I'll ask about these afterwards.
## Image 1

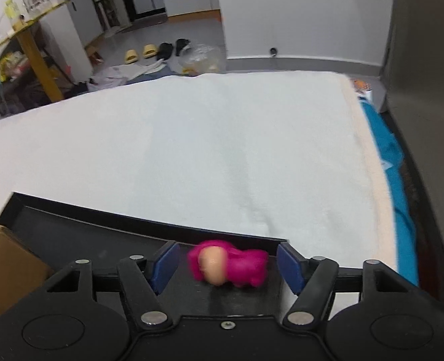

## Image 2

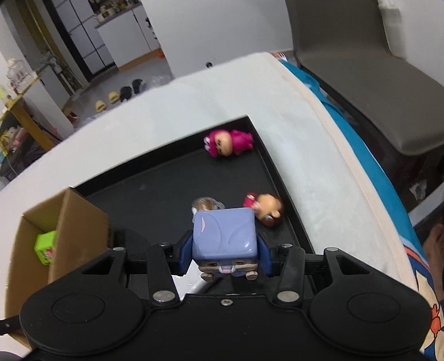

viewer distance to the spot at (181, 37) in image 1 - 174.6 centimetres.
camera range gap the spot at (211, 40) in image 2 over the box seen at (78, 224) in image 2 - 96.4 centimetres.
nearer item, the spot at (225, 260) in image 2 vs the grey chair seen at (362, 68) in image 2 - The spot at (225, 260) in image 2.
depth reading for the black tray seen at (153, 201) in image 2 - 28.1 centimetres.
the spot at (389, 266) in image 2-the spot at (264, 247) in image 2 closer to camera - The spot at (264, 247) in image 2.
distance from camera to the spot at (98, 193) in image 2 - 32.6 centimetres.
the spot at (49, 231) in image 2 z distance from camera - 24.8 centimetres.
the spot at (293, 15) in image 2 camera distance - 41.6 centimetres.
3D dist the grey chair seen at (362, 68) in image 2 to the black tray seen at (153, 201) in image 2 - 57.5 centimetres.
